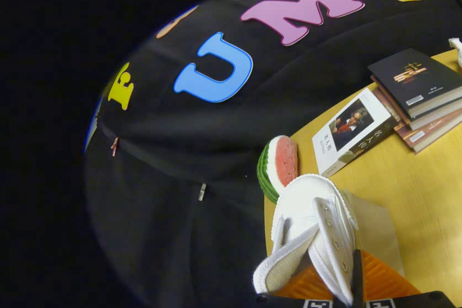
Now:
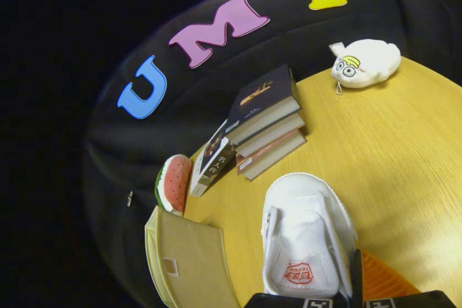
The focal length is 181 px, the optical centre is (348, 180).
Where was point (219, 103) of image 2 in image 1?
[320, 84]
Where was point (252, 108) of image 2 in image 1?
[429, 85]
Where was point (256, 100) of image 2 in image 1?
[419, 78]
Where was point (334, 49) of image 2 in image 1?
[454, 43]
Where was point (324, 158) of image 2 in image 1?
out of view
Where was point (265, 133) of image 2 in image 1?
[441, 110]
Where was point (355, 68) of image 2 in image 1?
out of view
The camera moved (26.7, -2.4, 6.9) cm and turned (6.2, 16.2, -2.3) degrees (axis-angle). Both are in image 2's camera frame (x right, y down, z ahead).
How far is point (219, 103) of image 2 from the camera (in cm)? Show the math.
In image 1: (320, 84)
Lens distortion: too large to triangulate
Depth ≈ 52.1 cm
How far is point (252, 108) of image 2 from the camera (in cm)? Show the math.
In image 1: (429, 85)
Lens distortion: too large to triangulate
Depth ≈ 29.2 cm
